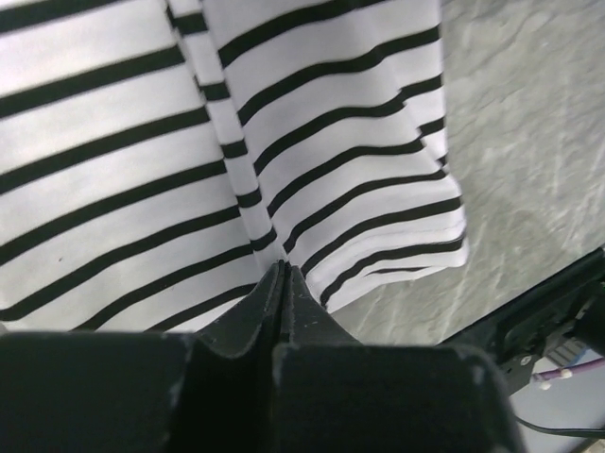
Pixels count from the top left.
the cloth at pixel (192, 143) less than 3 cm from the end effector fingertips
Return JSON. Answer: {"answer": false}
